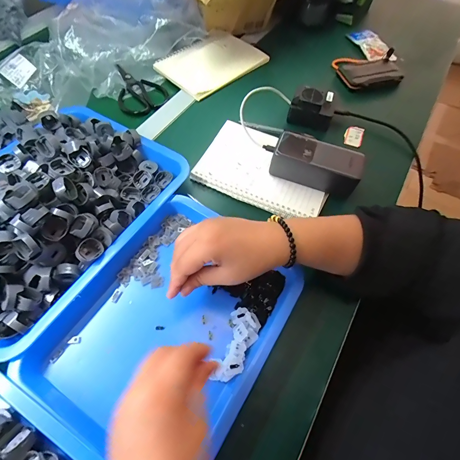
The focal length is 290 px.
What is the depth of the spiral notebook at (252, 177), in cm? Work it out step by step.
Opposite edges: (211, 142), (315, 217)
True size ≈ 20.4 cm
Apparent size = √((315 - 211)² + (217 - 142)²) = 128 px
Depth = focal length · true size / apparent size = 290 · 20.4 / 128 = 46.2 cm
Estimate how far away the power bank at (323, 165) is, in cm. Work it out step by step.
Opposite edges: (273, 151), (360, 179)
True size ≈ 14.1 cm
Apparent size = √((360 - 273)² + (179 - 151)²) = 91 px
Depth = focal length · true size / apparent size = 290 · 14.1 / 91 = 44.9 cm
